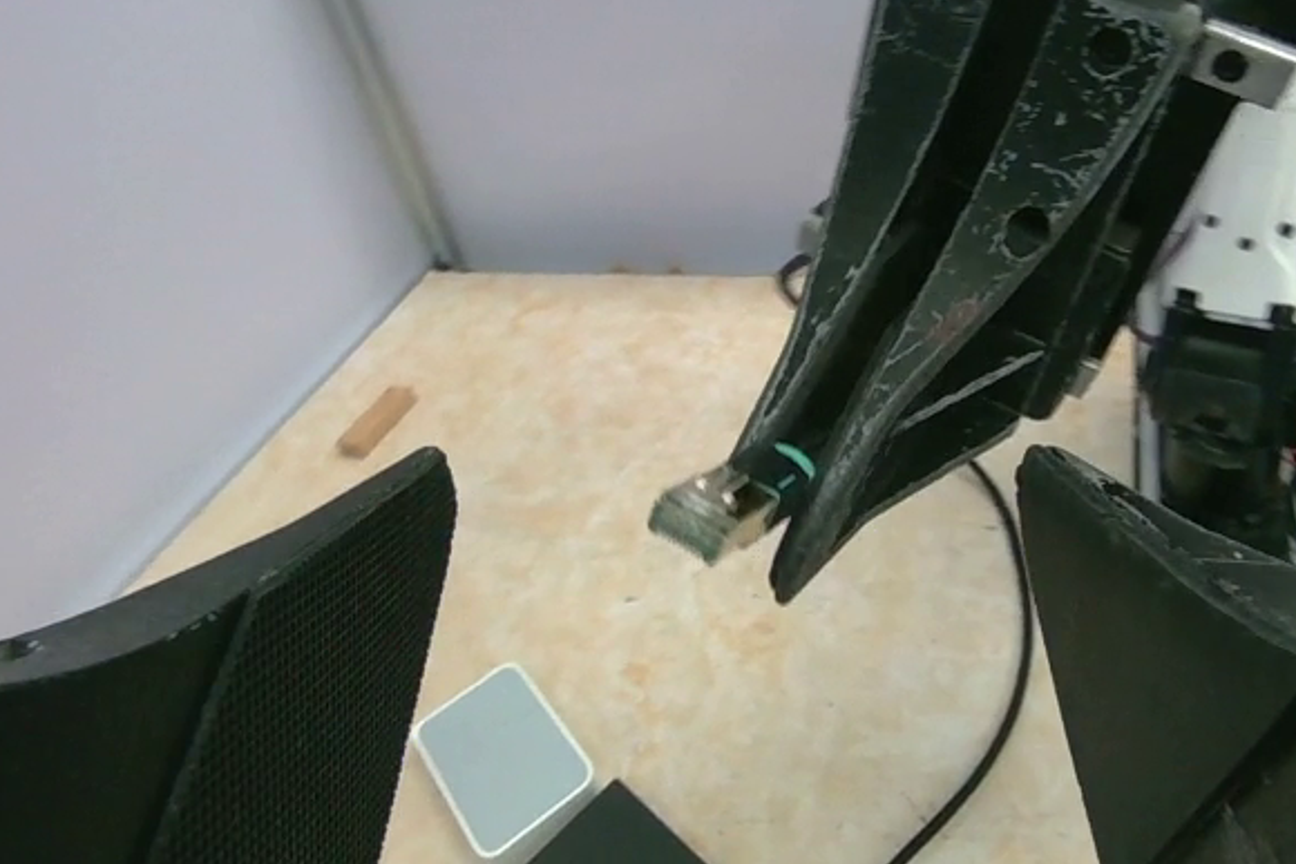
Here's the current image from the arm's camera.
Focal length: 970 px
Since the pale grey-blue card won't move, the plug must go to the left in the image to meet it.
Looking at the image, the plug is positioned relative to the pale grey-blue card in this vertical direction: up.
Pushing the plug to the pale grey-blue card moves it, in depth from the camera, farther
